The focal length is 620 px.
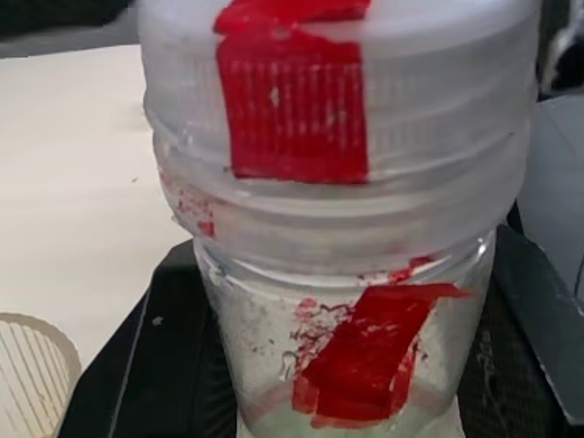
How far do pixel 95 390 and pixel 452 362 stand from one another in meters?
0.04

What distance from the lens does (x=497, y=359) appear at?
0.220ft

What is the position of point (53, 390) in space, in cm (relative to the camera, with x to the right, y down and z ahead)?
(-7.0, 5.0, 18.2)

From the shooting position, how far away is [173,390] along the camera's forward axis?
2.37 inches

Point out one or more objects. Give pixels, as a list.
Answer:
- cap [338, 35]

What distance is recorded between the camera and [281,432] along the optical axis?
7.1 centimetres

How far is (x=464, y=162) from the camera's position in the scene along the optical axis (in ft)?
0.17

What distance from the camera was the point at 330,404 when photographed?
0.07 m

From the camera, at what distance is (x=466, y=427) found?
0.08m

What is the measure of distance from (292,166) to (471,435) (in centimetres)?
4.3

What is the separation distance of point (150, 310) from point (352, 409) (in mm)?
24

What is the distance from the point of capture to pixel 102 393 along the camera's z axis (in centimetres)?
6.1

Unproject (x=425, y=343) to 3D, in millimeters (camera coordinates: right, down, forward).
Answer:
(13, 12, 62)

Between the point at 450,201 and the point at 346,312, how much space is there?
0.55 inches

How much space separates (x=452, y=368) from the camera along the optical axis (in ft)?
0.23
